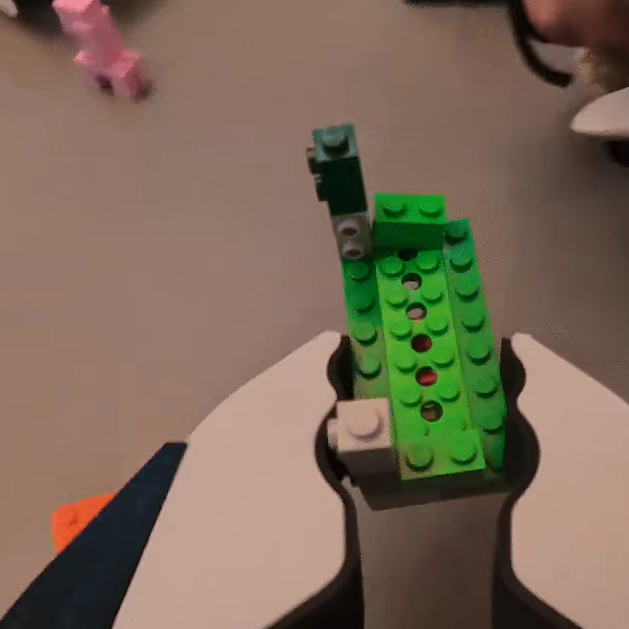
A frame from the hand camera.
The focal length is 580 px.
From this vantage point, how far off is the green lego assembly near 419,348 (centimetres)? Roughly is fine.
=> 12 centimetres
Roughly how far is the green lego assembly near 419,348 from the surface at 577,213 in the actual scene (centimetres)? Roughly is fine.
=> 18 centimetres
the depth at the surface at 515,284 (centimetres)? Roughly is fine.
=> 24 centimetres
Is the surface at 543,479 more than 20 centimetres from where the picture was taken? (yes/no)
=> no
